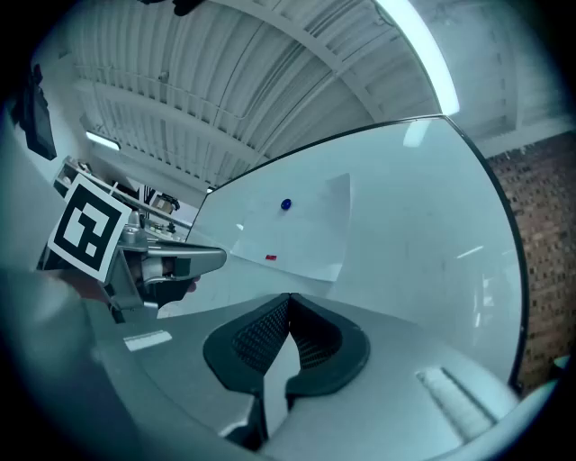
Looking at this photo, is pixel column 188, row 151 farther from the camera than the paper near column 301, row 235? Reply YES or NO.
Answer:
YES
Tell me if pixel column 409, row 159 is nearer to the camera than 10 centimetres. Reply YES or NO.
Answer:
NO
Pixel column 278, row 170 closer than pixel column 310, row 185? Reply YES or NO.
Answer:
NO
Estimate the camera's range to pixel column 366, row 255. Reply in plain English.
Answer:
That's 19.2 centimetres.
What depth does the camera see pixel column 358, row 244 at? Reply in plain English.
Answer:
20.5 centimetres.
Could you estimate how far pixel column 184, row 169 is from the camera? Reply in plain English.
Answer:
About 246.6 centimetres from the camera.
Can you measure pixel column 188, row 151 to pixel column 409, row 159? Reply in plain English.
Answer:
That's roughly 299.7 centimetres.
